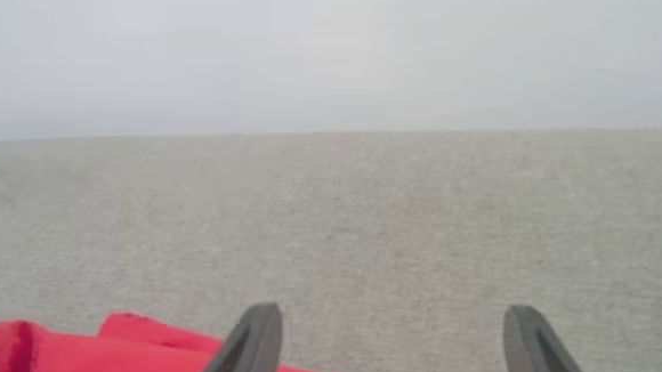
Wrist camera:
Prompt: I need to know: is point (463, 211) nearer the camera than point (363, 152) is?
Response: Yes

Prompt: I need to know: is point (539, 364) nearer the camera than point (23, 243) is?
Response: Yes

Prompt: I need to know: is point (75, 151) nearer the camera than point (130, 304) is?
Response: No

